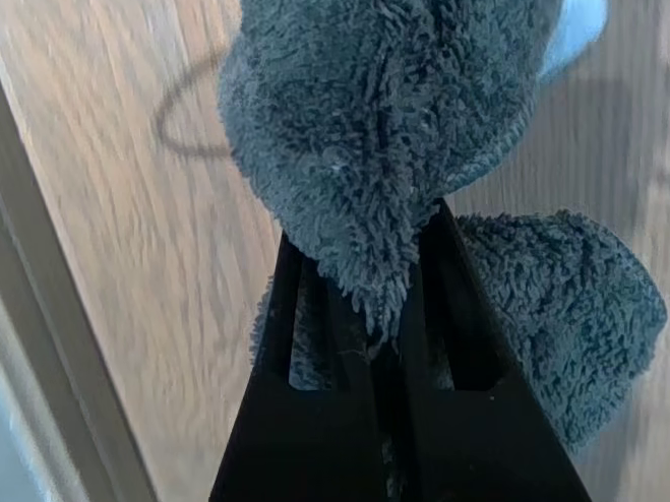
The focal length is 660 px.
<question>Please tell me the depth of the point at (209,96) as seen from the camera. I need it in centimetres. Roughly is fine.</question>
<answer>35</answer>
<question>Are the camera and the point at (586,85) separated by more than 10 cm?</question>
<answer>yes</answer>
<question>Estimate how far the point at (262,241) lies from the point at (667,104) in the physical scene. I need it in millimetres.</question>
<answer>223</answer>
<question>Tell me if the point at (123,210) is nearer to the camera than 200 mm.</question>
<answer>no</answer>
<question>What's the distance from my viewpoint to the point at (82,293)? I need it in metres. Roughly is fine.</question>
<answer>0.45</answer>
